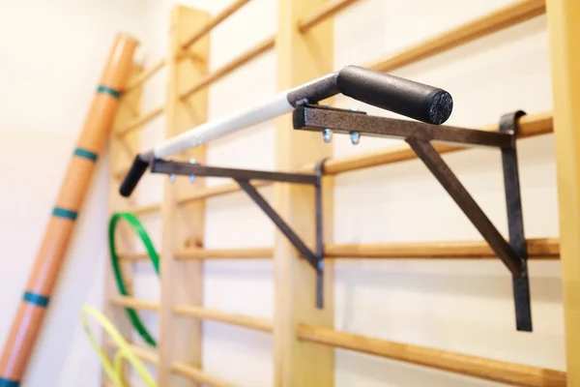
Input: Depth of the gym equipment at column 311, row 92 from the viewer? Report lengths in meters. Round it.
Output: approximately 1.7 meters
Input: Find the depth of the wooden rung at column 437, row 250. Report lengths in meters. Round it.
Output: approximately 2.1 meters
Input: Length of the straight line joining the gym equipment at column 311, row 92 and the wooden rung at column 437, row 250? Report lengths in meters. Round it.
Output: approximately 0.6 meters
